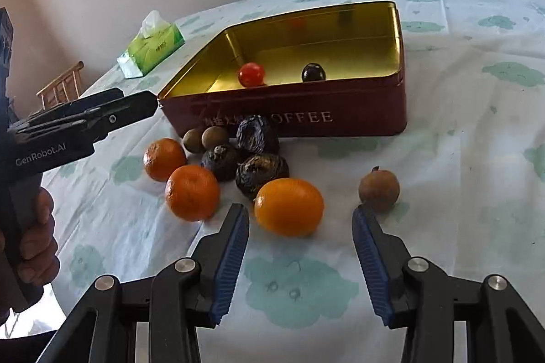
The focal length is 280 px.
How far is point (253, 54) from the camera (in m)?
0.389
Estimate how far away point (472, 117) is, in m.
0.193
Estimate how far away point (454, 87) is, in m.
0.225
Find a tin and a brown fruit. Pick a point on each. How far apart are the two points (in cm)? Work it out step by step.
Tin: pixel (346, 121), depth ≈ 21.0 cm
Brown fruit: pixel (379, 188), depth ≈ 15.4 cm
Gap in the image plane ≈ 4.3 cm
Depth gap = 21.0 - 15.4 = 5.6 cm
Straight-line distance = sqrt(gap in the image plane^2 + depth gap^2) = sqrt(4.3^2 + 5.6^2) = 7.1 cm
